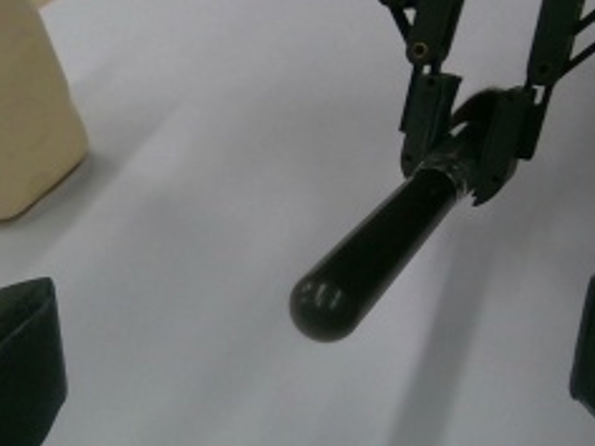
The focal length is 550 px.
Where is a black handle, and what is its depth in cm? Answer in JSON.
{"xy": [339, 293], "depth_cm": 11.8}
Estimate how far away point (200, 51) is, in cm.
39.3
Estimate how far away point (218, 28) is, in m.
0.413
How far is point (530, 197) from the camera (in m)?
0.270
